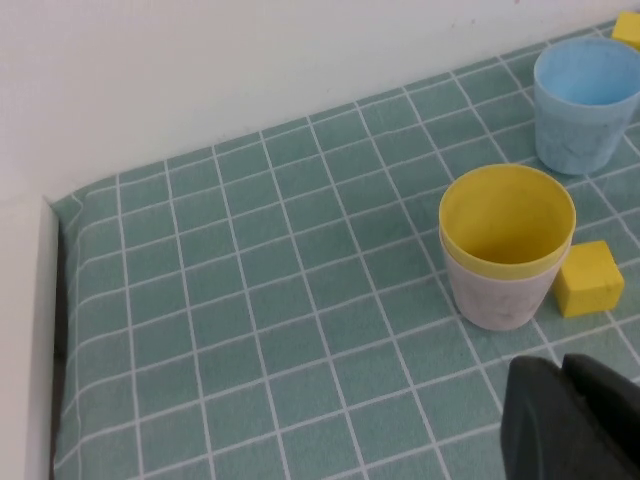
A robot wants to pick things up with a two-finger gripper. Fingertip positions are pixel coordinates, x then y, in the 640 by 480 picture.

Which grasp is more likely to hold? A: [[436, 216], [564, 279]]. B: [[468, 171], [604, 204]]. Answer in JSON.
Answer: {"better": "A", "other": "slips"}

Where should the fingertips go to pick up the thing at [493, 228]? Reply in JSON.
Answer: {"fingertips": [[431, 230], [581, 243]]}

